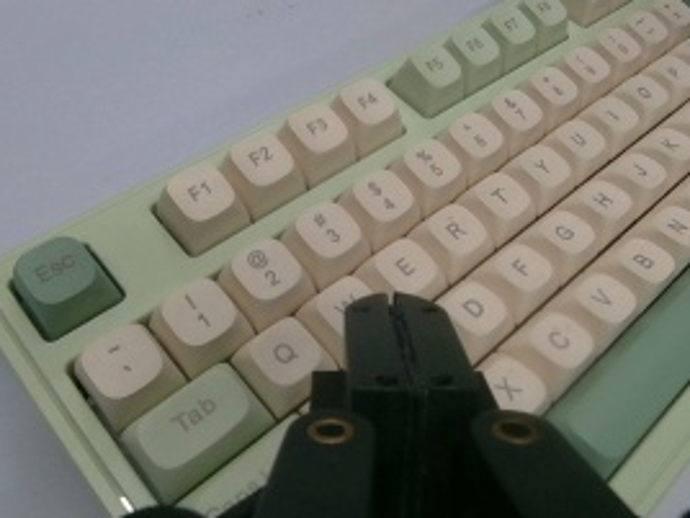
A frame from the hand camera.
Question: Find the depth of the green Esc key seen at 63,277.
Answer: About 123 mm.

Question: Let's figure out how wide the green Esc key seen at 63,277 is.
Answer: The green Esc key seen at 63,277: about 18 mm.

